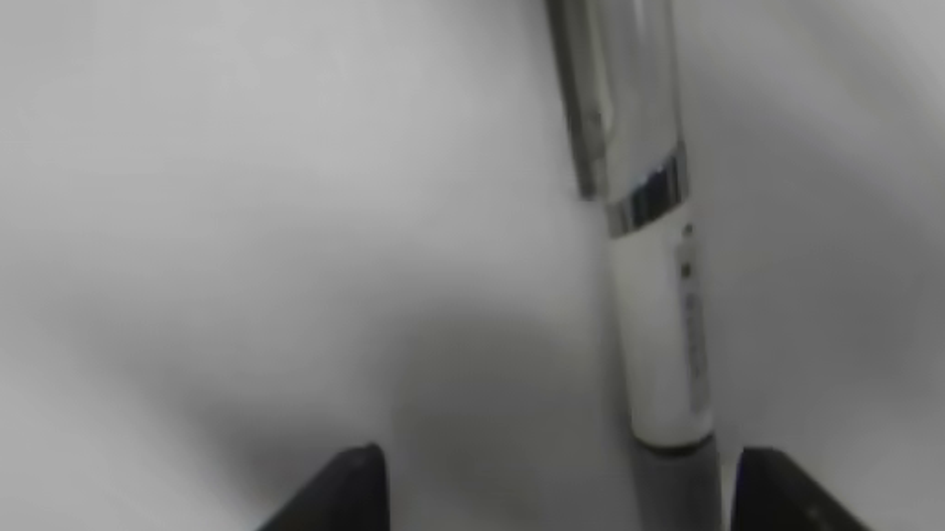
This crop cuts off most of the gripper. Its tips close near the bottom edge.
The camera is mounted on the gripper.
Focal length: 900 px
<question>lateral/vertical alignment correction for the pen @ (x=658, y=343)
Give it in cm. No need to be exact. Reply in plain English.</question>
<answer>You'd go 1 cm right and 2 cm up.</answer>
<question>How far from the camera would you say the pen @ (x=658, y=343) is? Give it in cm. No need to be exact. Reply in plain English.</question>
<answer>It's roughly 12 cm from the lens.</answer>
